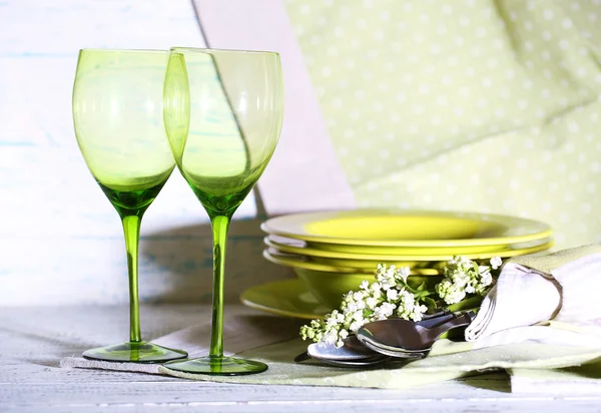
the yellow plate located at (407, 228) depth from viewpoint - 101.4cm
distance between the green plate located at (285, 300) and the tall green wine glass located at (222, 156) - 20.4cm
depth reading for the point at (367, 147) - 111.2cm
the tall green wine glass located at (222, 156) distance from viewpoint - 80.4cm
